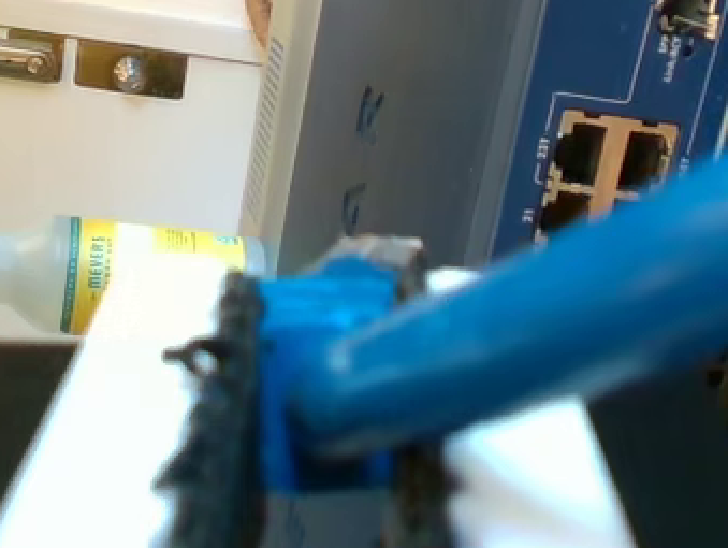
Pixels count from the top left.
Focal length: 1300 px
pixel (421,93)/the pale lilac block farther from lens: Not in the image
